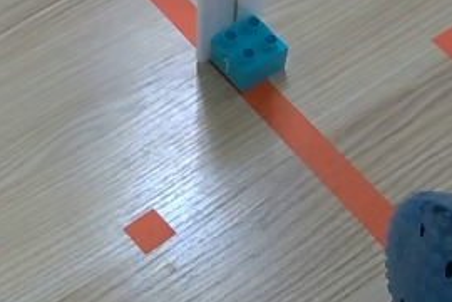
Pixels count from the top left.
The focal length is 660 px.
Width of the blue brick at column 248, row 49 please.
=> My estimate is 3.8 cm.
